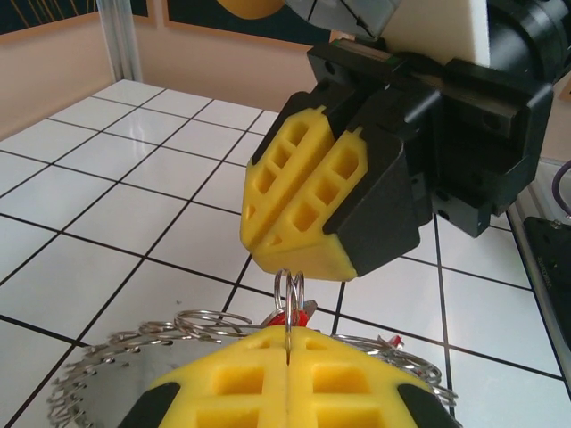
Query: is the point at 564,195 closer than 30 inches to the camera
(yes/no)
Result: yes
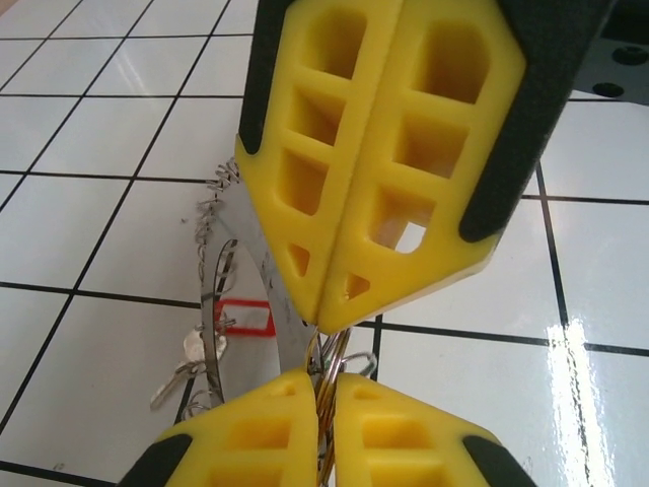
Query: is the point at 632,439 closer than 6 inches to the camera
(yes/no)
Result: no
